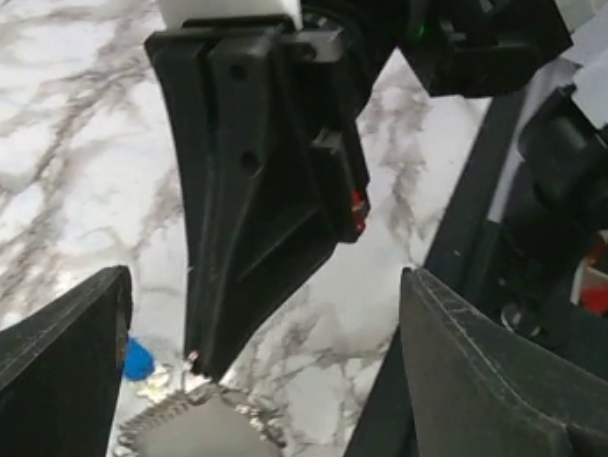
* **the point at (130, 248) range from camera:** 20 inches
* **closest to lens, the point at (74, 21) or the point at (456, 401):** The point at (456, 401)
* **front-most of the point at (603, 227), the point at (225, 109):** The point at (225, 109)
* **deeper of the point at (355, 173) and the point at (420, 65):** The point at (420, 65)
